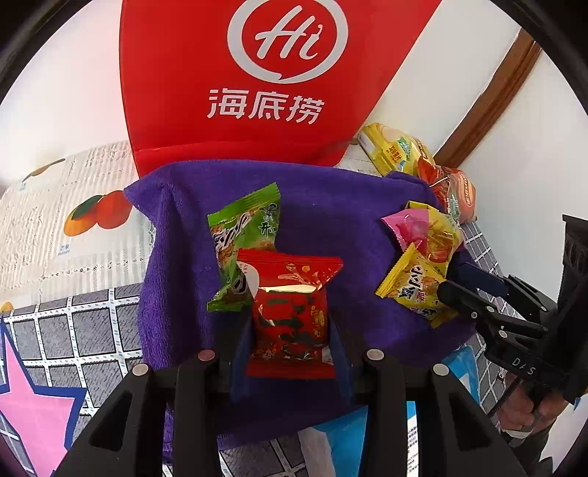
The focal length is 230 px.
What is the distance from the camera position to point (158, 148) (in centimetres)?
15.0

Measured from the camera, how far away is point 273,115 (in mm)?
161

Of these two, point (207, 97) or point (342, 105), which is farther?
point (342, 105)

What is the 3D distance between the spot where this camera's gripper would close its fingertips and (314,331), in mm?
28

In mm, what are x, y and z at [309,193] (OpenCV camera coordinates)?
(20, -61, 218)

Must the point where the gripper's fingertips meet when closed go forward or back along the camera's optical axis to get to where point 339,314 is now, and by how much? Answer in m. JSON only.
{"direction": "back", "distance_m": 0.022}

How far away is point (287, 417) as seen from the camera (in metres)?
0.108

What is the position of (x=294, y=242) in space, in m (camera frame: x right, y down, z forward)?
(0.004, -0.011, 0.199)

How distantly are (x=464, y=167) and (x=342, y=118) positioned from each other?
547 mm

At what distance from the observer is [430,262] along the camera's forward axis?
0.684ft

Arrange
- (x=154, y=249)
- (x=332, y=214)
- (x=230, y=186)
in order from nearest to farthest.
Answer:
(x=154, y=249)
(x=230, y=186)
(x=332, y=214)

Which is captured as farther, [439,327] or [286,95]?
[439,327]

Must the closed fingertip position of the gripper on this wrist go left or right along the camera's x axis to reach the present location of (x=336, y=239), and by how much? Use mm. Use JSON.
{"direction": "right", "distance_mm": 45}

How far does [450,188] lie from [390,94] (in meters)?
0.193

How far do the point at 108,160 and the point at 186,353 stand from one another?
23.9 cm

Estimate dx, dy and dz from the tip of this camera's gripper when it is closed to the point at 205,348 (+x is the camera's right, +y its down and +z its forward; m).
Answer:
(-0.056, 0.028, 0.004)

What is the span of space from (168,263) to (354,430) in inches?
5.77

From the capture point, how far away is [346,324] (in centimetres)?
10.0

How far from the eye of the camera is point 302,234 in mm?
206

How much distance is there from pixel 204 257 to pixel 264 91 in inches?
5.40

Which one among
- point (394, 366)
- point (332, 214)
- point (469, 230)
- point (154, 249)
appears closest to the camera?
point (394, 366)

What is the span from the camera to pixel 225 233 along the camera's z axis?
5.59 inches

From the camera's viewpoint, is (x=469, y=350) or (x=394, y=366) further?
(x=469, y=350)

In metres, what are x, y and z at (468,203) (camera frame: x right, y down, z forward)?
(0.324, -0.094, 0.309)

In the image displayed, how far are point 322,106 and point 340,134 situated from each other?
0.045 meters

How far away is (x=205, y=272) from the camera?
0.162 metres

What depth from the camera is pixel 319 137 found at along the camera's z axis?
0.649 feet
